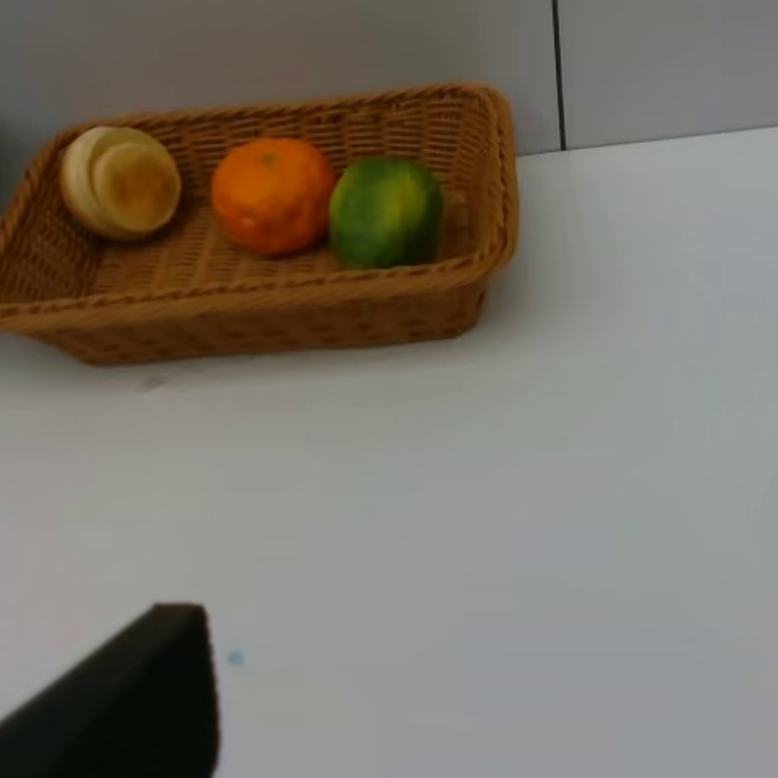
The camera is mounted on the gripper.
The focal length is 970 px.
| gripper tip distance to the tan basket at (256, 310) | 41.2 centimetres |
